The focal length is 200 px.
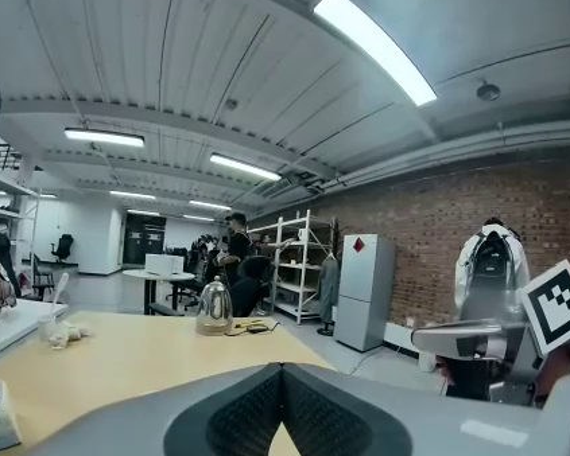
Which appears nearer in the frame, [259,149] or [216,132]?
[216,132]

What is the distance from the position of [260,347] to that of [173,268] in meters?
2.170

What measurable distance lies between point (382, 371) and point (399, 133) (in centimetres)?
293.4

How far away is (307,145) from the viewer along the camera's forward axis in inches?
123.23

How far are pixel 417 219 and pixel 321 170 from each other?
177.2cm

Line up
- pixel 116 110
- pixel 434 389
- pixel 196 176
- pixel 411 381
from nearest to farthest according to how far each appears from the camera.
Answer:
pixel 434 389 → pixel 411 381 → pixel 116 110 → pixel 196 176

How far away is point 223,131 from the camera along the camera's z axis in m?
2.709

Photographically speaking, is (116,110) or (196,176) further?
(196,176)

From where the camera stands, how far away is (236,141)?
279.8 cm

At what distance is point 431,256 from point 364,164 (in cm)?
192.5

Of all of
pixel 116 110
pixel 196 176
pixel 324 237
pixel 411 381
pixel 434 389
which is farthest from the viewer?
pixel 196 176

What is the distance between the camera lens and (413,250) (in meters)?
2.485

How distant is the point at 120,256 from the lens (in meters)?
4.548

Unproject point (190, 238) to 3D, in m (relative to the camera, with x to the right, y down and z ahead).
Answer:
(-2.374, 0.217, 4.838)

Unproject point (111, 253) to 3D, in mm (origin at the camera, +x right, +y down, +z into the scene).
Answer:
(-4642, 498, 4387)

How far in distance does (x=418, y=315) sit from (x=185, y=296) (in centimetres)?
421.3

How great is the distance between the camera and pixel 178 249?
14.255 feet

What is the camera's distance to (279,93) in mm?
2116

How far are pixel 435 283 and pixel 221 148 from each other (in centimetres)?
371.2

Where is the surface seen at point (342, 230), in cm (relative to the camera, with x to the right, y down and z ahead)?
(101.9, 3.1, 353.1)

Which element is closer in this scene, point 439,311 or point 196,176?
point 439,311

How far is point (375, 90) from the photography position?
1.900 m

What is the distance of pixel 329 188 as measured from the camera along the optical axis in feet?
12.228
